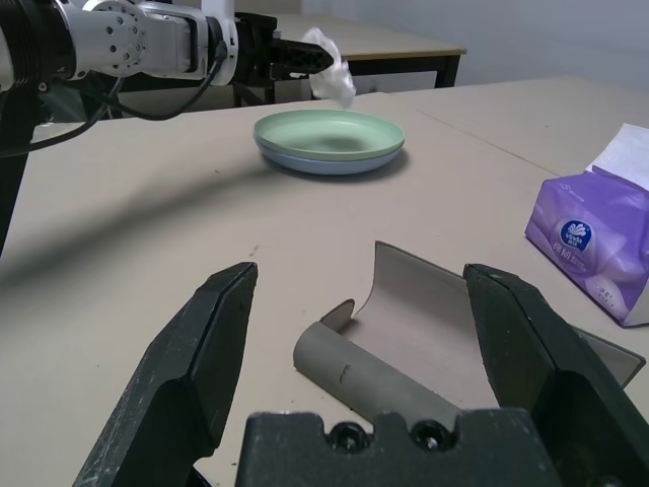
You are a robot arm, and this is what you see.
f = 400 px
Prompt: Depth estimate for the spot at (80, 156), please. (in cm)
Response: 47.4 centimetres.

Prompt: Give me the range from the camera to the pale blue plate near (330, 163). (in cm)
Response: 43.5 centimetres.

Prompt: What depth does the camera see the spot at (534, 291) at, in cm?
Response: 10.1 centimetres.

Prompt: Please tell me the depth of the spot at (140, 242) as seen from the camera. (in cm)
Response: 33.5 centimetres.

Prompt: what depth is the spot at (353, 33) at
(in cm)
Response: 151.1 centimetres.

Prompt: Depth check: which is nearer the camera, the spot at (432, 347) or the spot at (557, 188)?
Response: The spot at (432, 347).

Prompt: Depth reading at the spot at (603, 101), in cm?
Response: 82.7 centimetres.

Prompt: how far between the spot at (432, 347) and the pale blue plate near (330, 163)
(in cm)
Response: 24.4 centimetres.

